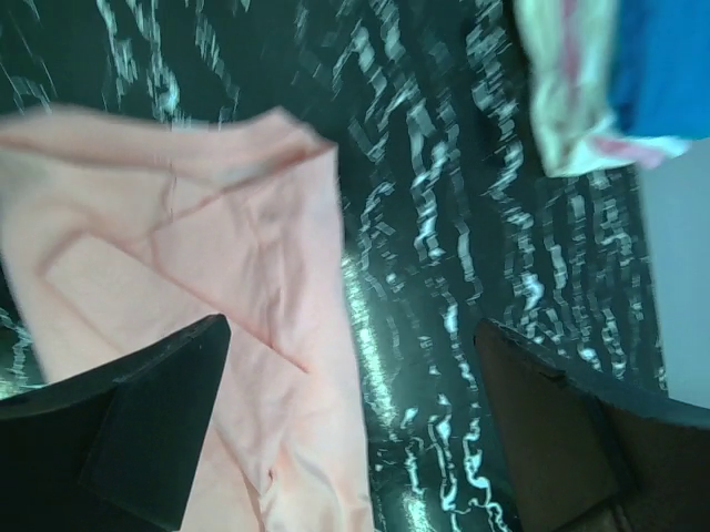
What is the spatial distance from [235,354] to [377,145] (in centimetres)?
21.0

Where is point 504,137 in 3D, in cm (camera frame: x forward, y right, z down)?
(45.5, 15.6, -14.0)

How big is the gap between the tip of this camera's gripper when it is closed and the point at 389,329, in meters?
0.245

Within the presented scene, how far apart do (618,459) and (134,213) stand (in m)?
0.291

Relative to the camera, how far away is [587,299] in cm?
53.8

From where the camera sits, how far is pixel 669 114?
0.433m

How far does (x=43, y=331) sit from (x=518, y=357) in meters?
0.275

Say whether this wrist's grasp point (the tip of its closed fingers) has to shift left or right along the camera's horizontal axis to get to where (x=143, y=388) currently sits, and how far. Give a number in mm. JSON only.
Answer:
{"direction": "left", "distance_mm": 43}

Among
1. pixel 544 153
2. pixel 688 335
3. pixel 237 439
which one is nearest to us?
pixel 237 439

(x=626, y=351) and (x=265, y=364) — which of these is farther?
(x=626, y=351)

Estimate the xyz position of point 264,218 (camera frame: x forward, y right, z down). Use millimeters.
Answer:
(324, -69, -38)

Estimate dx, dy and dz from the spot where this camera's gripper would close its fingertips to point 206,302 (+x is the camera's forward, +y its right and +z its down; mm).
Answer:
(155, -104, 3)

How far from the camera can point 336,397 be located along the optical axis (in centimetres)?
36.2

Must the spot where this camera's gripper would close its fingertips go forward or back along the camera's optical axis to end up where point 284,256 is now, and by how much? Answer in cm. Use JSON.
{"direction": "forward", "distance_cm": 18.5}

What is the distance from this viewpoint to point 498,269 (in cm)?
45.7

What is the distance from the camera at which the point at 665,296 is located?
2.074 feet

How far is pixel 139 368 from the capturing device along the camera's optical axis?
0.304ft

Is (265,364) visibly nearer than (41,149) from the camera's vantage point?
No

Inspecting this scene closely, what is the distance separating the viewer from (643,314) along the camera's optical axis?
60.7 centimetres

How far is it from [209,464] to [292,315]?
12.4cm

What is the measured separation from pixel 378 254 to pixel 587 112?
0.896ft

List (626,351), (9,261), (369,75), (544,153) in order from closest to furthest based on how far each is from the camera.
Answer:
1. (9,261)
2. (369,75)
3. (544,153)
4. (626,351)

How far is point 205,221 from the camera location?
0.997 feet

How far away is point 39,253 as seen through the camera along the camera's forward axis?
25.6cm

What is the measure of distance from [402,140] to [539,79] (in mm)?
199

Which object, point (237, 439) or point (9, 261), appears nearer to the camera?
point (9, 261)

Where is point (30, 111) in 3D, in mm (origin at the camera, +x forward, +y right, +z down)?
(253, -193, -94)
